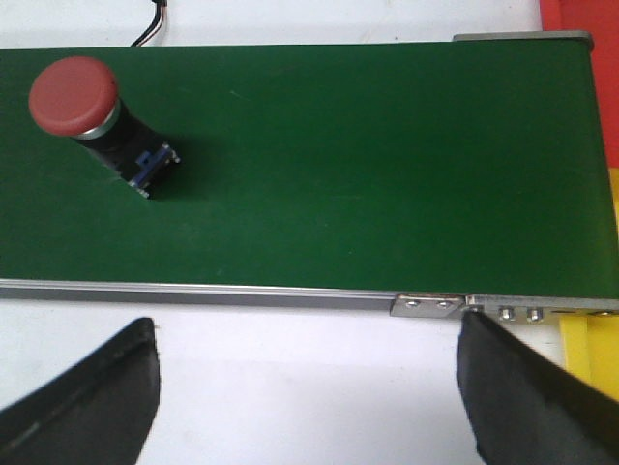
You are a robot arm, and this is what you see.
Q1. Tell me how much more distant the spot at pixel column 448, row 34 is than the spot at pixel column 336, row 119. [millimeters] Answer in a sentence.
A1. In this image, the spot at pixel column 448, row 34 is behind the spot at pixel column 336, row 119 by roughly 91 mm.

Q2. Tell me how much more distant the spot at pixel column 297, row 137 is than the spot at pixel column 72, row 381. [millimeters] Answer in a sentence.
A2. In this image, the spot at pixel column 297, row 137 is behind the spot at pixel column 72, row 381 by roughly 187 mm.

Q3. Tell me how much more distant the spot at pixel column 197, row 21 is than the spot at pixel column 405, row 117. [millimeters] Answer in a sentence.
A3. In this image, the spot at pixel column 197, row 21 is behind the spot at pixel column 405, row 117 by roughly 119 mm.

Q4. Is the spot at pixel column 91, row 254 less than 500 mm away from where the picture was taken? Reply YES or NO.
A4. YES

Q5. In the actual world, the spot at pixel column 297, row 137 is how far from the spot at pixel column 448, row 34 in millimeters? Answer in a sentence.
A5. The spot at pixel column 297, row 137 and the spot at pixel column 448, row 34 sit about 173 mm from each other.

